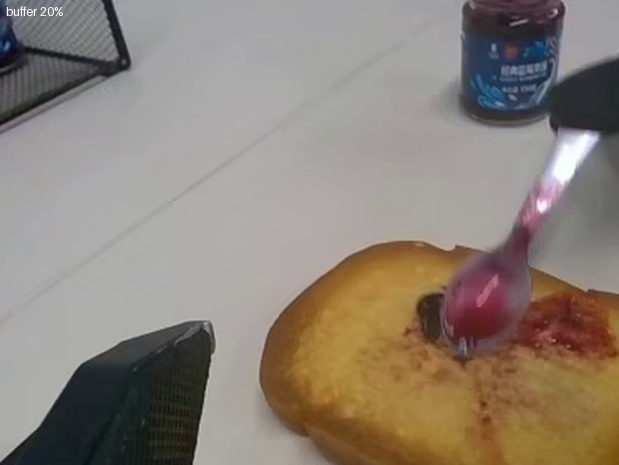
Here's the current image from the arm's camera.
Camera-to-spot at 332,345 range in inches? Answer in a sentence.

The depth at the spot at 332,345 is 9.2 inches.

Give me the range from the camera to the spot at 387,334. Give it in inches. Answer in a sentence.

The estimated depth of the spot at 387,334 from the camera is 9.1 inches.

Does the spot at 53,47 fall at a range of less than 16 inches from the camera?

nope

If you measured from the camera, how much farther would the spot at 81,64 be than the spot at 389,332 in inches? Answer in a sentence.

The depth of the spot at 81,64 exceeds that of the spot at 389,332 by 12.2 inches.

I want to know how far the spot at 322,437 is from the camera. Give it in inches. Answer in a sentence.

The camera's distance to the spot at 322,437 comes out to 8.0 inches.

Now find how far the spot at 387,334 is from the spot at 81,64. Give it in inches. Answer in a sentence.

The distance separating the spot at 81,64 and the spot at 387,334 is roughly 16.0 inches.

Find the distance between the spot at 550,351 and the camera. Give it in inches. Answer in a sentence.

The spot at 550,351 lies at roughly 8.2 inches from the camera.

